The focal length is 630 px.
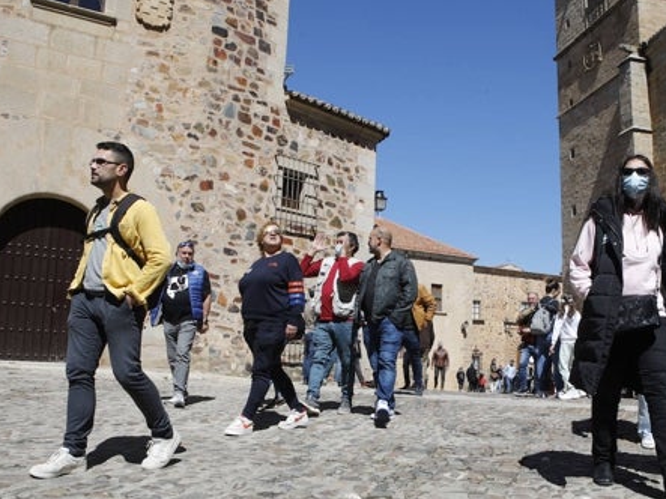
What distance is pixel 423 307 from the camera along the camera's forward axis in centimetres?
1017

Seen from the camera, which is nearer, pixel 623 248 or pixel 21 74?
pixel 623 248

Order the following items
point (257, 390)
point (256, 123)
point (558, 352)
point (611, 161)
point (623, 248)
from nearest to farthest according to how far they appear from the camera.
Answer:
1. point (623, 248)
2. point (257, 390)
3. point (558, 352)
4. point (256, 123)
5. point (611, 161)

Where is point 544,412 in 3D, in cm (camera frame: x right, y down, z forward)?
(235, 181, 679)

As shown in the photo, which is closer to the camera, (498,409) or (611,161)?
(498,409)

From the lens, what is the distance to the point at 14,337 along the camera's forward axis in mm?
9920

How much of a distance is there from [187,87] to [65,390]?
5867 mm

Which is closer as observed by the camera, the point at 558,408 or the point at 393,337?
the point at 393,337

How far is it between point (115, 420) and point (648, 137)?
18.9 m

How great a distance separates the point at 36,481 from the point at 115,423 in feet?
6.22

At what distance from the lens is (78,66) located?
1037 centimetres

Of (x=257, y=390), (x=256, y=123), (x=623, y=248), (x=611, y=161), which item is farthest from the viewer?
(x=611, y=161)

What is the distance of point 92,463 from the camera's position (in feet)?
12.5

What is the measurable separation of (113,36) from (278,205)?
3.89 m

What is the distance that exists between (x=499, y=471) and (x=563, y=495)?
2.01 feet

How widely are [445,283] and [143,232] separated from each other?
28905mm

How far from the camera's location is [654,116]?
19.3 metres

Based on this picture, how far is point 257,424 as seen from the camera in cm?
542

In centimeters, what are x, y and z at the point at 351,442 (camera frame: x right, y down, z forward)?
(14, 143, 465)

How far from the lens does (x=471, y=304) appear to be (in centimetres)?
3257

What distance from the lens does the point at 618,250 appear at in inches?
128

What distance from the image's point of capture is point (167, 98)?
10.9 m

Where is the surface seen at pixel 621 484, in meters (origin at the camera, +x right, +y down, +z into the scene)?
(1.59, 1.30, 3.34)
